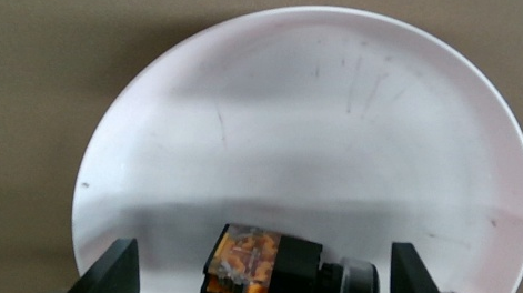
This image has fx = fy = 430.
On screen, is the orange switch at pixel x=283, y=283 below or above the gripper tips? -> below
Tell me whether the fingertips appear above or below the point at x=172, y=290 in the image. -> above
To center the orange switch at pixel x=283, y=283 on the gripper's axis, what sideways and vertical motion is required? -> right by 0.6 cm, down by 1.0 cm
